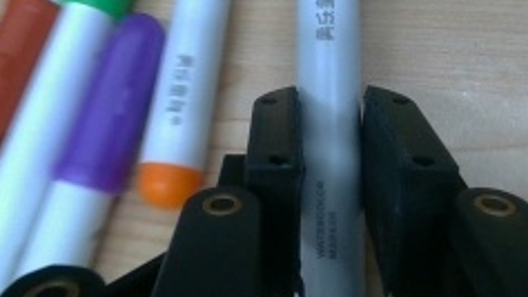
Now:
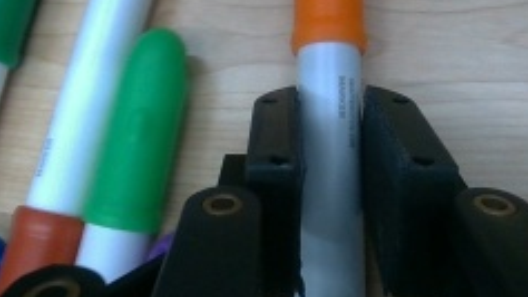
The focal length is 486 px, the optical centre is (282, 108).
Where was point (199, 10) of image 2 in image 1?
out of view
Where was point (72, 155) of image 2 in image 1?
out of view
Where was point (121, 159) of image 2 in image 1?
out of view
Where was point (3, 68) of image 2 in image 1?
out of view
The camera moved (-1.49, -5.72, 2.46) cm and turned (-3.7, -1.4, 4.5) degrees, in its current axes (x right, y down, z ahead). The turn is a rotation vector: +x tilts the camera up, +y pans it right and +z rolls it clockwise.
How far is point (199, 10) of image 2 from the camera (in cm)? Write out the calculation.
Same point in image 1: out of view, so can't triangulate
Depth ≈ 13.1 cm
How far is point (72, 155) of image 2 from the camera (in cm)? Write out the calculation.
Same point in image 1: out of view, so can't triangulate
Depth ≈ 11.0 cm
